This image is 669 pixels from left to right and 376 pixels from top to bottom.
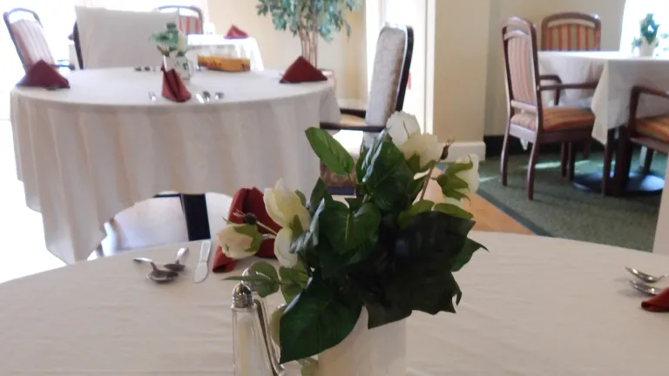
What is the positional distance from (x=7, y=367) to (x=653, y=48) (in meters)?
3.60

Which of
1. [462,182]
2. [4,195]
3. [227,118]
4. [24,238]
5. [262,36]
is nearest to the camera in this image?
[462,182]

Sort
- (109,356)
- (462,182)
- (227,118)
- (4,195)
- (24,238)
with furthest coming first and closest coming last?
(4,195), (24,238), (227,118), (109,356), (462,182)

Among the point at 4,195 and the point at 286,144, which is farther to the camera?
the point at 4,195

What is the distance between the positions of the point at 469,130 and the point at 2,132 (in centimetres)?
429

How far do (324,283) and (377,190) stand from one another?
9 cm

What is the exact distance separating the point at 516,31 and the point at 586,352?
2.85m

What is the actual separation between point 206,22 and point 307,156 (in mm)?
4180

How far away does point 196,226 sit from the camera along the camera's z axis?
7.84ft

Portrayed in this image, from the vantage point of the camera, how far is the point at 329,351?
20.3 inches

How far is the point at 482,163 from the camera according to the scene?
4141mm

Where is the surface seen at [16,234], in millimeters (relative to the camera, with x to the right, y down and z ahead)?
(-1648, 241, 3055)

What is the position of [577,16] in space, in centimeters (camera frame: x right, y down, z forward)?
(172, -122, 418)

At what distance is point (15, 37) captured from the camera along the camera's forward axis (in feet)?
11.5

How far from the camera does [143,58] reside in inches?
131

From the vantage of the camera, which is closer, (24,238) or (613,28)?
(24,238)

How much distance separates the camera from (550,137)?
322 cm

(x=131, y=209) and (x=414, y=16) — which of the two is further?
(x=414, y=16)

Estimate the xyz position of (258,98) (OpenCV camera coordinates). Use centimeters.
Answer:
(-26, -30, 201)

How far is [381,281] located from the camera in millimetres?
476

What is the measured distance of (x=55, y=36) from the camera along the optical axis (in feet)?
19.7

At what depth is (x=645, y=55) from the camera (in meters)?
3.37

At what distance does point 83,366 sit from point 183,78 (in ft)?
6.21
